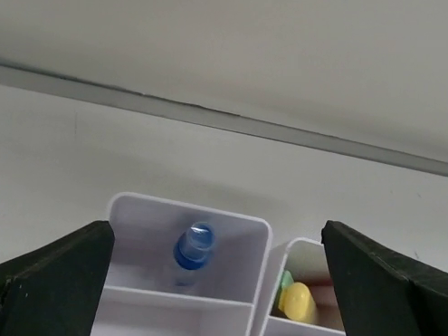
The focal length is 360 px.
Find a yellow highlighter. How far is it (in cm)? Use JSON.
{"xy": [296, 300], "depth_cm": 22.4}
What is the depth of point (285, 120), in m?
0.43
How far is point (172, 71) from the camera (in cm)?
34.4
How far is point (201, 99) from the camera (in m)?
0.39
